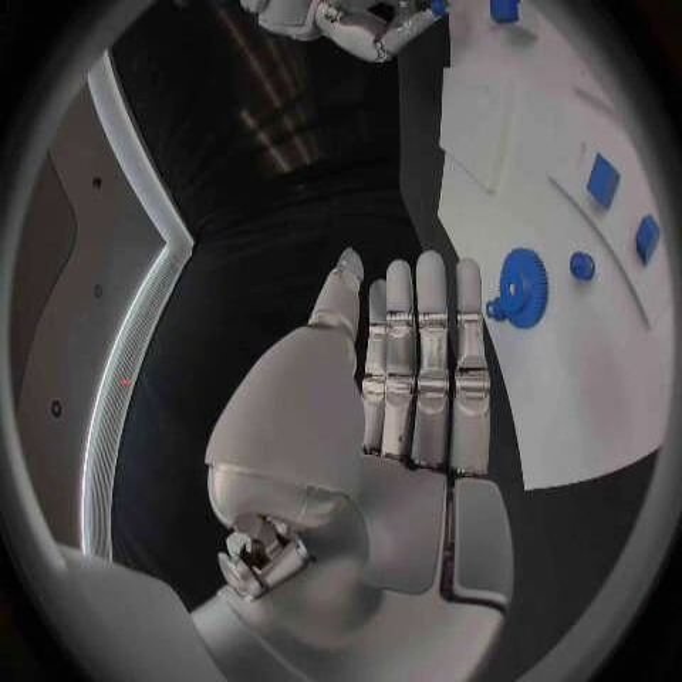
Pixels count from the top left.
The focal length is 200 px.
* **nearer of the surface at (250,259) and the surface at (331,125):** the surface at (331,125)
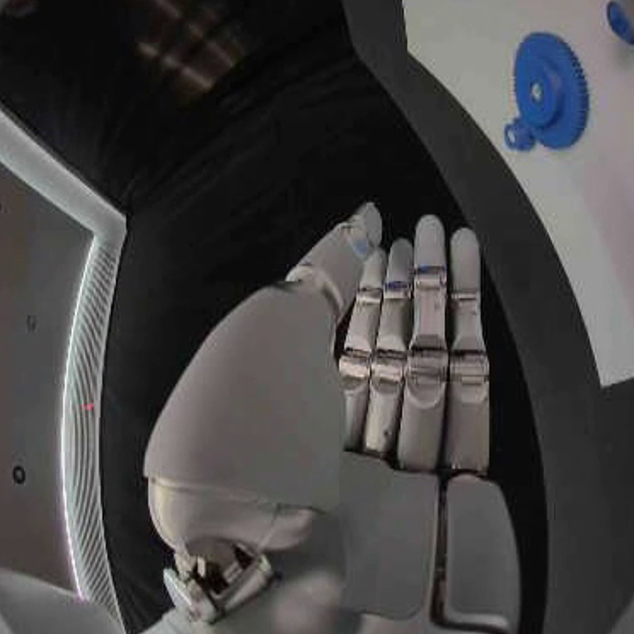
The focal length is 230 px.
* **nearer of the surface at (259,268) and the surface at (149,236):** the surface at (259,268)
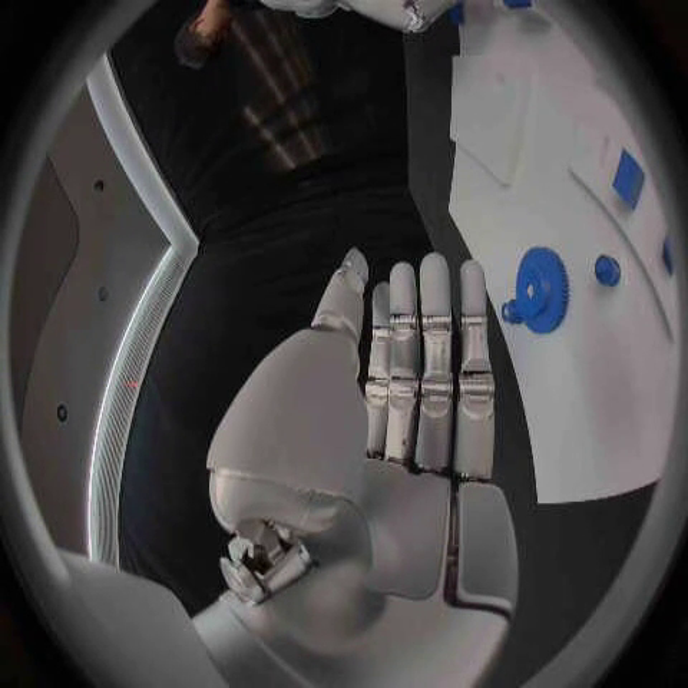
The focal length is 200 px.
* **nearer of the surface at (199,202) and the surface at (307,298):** the surface at (307,298)
